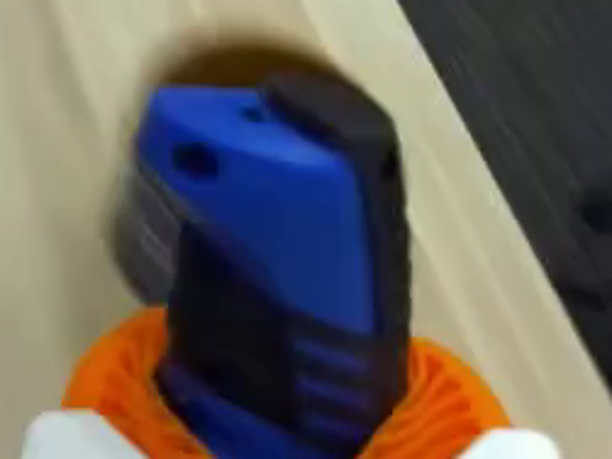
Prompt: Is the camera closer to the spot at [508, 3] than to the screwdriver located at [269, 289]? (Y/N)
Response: N.

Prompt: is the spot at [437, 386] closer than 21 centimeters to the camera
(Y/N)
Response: Y.

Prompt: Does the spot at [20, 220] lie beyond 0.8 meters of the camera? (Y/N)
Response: N.

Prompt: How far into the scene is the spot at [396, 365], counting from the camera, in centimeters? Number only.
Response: 14.1

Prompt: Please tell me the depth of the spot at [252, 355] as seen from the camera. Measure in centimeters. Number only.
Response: 14.0

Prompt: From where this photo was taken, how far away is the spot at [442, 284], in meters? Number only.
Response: 0.534

